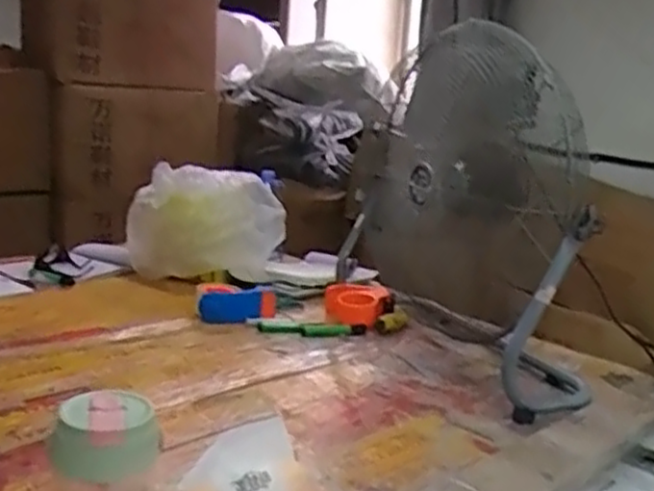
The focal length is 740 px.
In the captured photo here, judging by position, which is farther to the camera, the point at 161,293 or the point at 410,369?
the point at 161,293

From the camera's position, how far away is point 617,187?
6.836ft

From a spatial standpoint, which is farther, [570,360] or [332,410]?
[570,360]

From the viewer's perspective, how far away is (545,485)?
884 millimetres

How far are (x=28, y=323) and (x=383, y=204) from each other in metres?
0.74

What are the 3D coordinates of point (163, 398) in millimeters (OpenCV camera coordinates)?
(-231, 216, 1036)

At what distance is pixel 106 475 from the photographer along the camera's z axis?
58.0cm

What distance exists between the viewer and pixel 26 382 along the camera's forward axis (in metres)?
1.06

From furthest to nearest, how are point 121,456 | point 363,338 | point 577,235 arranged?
point 363,338 → point 577,235 → point 121,456

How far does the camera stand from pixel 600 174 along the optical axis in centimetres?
208.0

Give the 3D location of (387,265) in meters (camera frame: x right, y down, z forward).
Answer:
(0.125, 0.041, 1.537)

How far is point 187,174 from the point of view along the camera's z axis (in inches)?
66.56

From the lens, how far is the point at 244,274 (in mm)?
1660

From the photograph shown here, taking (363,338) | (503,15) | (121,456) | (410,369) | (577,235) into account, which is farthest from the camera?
(503,15)

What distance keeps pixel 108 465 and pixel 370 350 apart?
0.82 m

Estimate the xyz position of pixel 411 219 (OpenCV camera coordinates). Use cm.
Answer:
(15.1, -4.8, 133.0)

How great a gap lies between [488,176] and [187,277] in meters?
0.70

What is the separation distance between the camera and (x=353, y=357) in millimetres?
1325

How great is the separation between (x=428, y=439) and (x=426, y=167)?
46.0 centimetres

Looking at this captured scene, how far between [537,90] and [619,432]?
54.2 centimetres

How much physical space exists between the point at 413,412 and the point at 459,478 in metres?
0.21

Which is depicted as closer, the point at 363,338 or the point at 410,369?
the point at 410,369

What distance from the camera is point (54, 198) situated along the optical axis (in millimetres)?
2490
